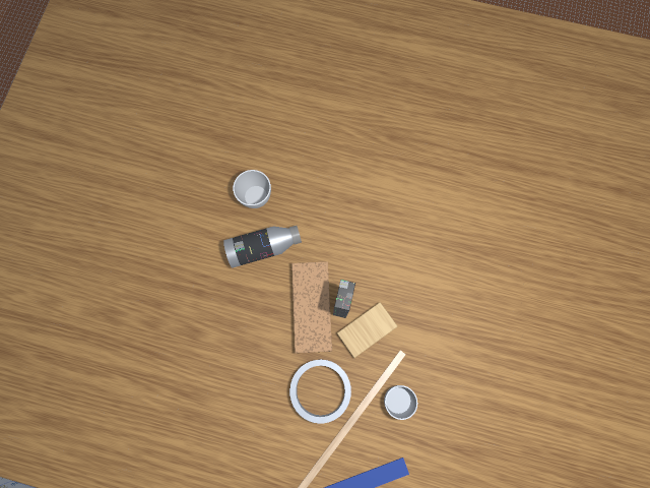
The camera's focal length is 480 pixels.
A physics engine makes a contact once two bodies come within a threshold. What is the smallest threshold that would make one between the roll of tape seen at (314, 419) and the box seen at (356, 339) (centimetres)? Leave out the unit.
2.6
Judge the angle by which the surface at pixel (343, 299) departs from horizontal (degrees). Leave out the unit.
0
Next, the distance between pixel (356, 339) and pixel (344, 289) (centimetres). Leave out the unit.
14.0
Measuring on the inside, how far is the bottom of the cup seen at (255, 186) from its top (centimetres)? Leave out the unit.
4.6
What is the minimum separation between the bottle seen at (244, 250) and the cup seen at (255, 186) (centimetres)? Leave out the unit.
3.8
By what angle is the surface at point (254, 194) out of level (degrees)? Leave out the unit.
0
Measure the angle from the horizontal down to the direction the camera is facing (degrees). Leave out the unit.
77
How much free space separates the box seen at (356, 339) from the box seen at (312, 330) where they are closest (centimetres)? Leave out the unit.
0.9
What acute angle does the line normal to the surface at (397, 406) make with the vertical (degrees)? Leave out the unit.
1
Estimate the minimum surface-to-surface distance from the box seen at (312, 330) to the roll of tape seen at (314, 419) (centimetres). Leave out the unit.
1.2
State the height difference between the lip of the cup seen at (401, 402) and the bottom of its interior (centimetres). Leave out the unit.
3.4
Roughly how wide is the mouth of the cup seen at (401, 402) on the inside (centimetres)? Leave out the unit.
4.6
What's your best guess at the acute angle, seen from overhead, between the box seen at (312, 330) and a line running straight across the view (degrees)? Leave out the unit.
87
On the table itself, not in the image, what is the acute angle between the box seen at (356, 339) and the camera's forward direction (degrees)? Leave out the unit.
56
